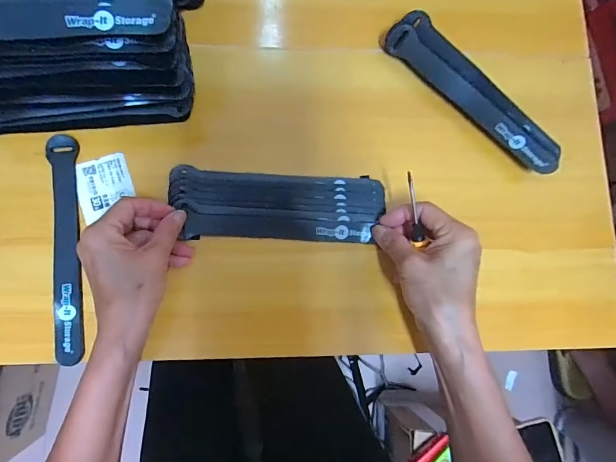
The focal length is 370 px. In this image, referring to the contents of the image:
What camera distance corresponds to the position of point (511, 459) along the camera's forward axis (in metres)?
0.278

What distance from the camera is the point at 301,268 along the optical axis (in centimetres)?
37.0

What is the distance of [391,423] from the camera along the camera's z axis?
74.6 centimetres

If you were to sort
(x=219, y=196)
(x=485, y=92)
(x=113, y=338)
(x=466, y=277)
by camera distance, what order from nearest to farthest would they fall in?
(x=113, y=338)
(x=466, y=277)
(x=219, y=196)
(x=485, y=92)

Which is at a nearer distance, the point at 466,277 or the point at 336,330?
the point at 466,277

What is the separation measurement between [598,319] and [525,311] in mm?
62

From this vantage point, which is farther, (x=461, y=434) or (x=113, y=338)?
(x=461, y=434)

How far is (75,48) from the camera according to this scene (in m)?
0.257

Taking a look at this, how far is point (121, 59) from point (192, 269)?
182mm

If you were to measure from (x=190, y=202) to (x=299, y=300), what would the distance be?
14.3cm

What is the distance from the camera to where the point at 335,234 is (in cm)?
34.6

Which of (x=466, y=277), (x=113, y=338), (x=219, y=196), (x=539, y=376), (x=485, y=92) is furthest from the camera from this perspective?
(x=539, y=376)

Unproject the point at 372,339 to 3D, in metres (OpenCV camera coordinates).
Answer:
(0.059, 0.104, 0.356)

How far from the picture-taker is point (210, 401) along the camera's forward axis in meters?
0.445

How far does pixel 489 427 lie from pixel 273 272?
0.695 feet

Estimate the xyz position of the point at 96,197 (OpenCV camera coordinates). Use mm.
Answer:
(-195, -31, 320)

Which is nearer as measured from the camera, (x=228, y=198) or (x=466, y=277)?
(x=466, y=277)

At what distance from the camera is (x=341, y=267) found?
0.366 meters

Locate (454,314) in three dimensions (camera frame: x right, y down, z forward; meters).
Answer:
(0.106, 0.061, 0.281)

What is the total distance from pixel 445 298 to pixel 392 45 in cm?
24.8

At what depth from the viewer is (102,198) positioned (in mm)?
321

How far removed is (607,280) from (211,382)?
1.435 ft

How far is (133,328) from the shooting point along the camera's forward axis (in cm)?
25.3
